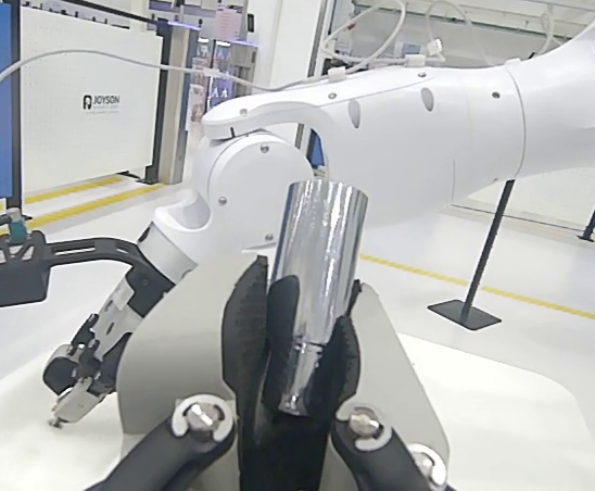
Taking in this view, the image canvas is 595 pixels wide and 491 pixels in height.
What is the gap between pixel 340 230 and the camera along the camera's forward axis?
4.90 inches

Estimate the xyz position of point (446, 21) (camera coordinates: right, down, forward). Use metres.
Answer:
(1.527, -2.294, 5.663)

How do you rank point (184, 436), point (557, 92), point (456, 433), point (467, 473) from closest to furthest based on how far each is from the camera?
point (184, 436) < point (557, 92) < point (467, 473) < point (456, 433)

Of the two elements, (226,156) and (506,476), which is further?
(506,476)

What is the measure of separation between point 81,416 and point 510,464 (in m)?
0.438

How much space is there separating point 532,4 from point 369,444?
21.344 ft

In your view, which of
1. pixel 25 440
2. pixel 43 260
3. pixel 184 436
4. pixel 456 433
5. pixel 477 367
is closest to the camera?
pixel 184 436

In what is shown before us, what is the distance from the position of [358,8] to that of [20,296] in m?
6.093

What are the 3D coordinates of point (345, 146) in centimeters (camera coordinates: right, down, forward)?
(3.2, -6.6, 36.2)

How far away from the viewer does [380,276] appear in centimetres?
302.5

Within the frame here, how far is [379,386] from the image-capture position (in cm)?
10.2

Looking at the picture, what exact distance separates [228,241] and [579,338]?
110.10 inches

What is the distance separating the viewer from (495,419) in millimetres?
623

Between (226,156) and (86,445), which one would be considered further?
(86,445)

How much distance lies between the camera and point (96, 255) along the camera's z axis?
0.363 meters

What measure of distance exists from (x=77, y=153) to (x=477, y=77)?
127.03 inches

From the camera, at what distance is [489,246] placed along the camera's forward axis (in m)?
2.562

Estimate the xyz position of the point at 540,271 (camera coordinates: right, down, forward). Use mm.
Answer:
(1693, 182, 3743)

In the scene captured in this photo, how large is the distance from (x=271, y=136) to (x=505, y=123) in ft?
0.522

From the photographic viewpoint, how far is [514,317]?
2.800 meters

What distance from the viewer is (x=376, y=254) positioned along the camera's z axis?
11.200ft

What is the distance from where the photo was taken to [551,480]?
1.736 ft
